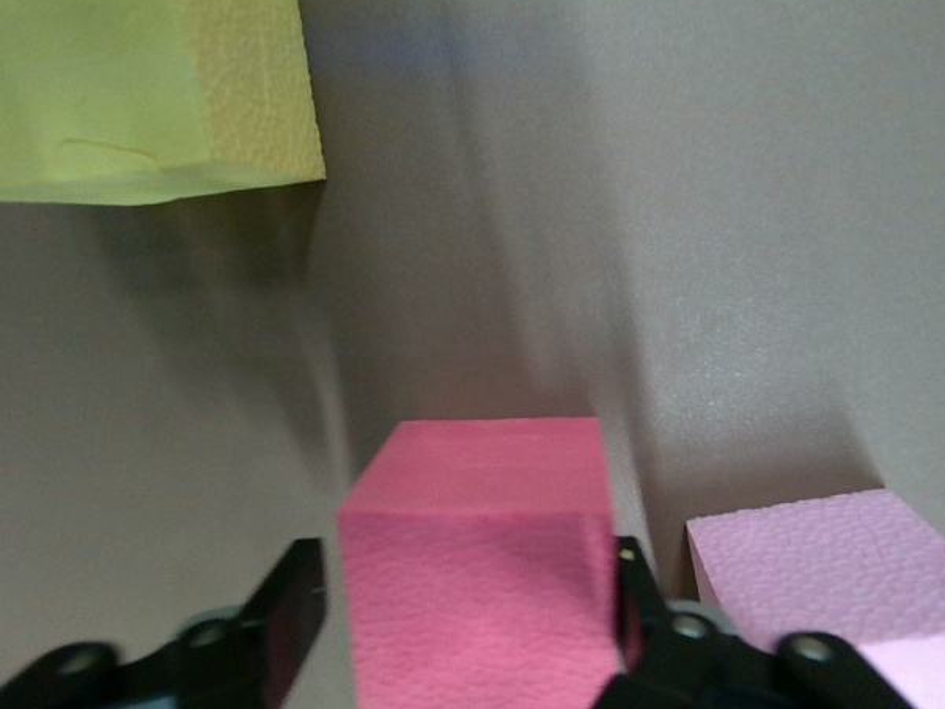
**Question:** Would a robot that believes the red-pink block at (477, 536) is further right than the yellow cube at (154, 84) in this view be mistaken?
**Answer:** No.

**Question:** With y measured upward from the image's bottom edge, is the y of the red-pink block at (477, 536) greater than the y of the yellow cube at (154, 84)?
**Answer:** No.

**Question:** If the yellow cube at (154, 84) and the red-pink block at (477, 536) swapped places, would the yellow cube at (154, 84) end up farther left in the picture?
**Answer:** No.

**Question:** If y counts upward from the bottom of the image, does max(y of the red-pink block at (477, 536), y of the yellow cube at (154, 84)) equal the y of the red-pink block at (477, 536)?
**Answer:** No.

